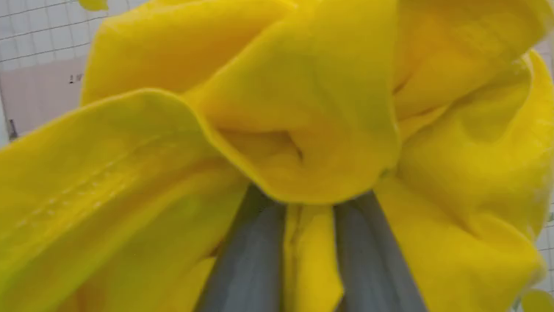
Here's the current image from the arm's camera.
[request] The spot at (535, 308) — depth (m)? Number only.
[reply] 0.813
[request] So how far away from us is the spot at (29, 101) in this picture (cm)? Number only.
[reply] 86.7
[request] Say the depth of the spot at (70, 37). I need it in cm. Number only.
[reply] 82.6
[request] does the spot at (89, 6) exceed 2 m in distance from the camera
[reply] No.
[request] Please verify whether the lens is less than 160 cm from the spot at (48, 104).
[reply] Yes.
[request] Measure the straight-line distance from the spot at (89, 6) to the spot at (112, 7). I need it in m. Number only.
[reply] 0.059
